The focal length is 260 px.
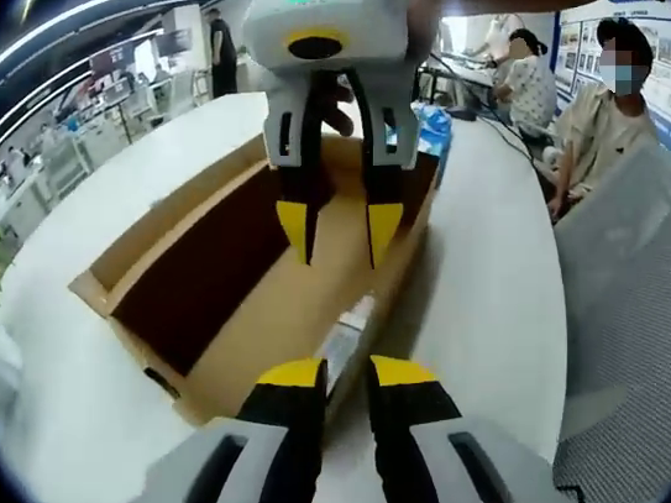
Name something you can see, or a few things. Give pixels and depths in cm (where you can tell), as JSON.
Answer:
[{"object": "dark brown panel", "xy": [209, 272], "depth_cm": 21.2}, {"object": "white tube", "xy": [346, 334], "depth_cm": 17.8}, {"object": "grey mesh chair", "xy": [648, 307]}, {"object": "open shoe box", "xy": [258, 319], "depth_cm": 22.4}, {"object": "white bench", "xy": [92, 404]}]

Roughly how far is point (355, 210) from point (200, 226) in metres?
0.19

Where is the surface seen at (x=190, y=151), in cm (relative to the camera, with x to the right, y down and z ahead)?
(-34.4, -23.0, 51.3)

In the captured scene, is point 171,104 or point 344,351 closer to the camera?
point 344,351

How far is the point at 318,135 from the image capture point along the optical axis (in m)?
0.15

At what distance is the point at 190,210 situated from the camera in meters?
0.32

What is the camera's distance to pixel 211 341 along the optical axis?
207mm

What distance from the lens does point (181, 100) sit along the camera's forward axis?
5.824 ft

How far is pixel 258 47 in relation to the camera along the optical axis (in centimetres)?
8.1

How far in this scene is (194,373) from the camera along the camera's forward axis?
0.607 feet

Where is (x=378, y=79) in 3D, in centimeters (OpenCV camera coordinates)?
(2.3, -9.4, 11.9)

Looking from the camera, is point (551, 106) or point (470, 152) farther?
point (551, 106)

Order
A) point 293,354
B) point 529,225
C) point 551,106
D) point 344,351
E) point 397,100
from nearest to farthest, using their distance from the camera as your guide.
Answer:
point 397,100 < point 344,351 < point 293,354 < point 529,225 < point 551,106

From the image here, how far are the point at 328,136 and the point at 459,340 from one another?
0.26 meters

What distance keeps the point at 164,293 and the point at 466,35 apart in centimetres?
413.3

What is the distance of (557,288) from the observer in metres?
0.22

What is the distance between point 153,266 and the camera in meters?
0.16

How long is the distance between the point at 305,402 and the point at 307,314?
0.500 ft
